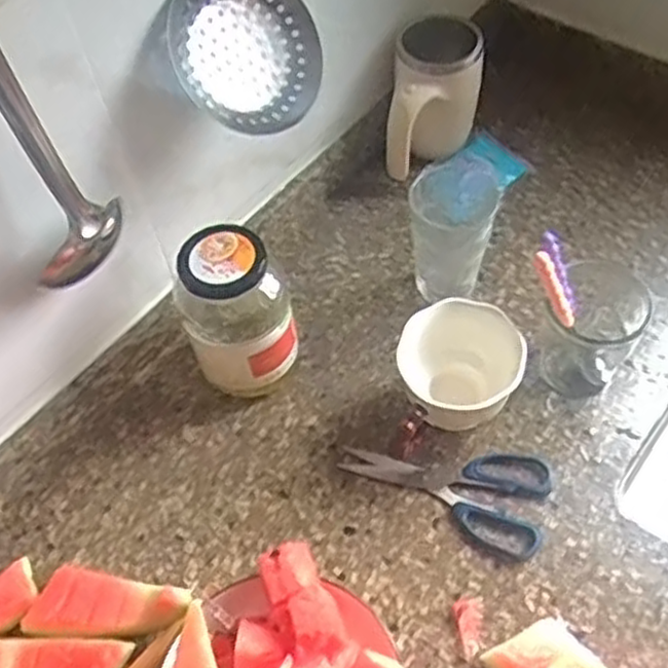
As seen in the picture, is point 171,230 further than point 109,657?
Yes

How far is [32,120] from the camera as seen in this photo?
47.7 cm

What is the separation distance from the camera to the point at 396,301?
2.530ft

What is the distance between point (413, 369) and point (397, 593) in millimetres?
181

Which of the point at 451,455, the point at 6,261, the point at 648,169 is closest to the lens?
the point at 6,261

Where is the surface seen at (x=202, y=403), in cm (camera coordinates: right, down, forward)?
(-12.2, 6.5, 72.6)

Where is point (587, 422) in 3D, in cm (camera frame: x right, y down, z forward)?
(23.0, 8.1, 69.7)

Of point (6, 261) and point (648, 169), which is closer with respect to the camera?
point (6, 261)

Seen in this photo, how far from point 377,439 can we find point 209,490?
15.5 centimetres

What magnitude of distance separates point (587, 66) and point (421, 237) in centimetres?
38.7

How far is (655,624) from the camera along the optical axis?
23.65 inches

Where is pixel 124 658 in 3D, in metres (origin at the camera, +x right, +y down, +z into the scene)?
(-0.157, 0.244, 0.586)

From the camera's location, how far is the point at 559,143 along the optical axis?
87.9 centimetres

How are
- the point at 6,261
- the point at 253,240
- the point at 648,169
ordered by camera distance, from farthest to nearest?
the point at 648,169 > the point at 253,240 > the point at 6,261

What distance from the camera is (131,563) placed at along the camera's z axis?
64.9 centimetres

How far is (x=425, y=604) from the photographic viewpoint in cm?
61.6

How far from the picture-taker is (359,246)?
822mm

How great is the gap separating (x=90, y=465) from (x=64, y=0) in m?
0.393

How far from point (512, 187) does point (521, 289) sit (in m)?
0.133

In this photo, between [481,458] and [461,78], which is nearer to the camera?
[481,458]

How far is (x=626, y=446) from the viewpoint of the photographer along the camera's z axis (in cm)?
68.2

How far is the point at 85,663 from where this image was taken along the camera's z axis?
57.8 cm

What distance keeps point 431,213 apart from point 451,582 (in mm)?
334
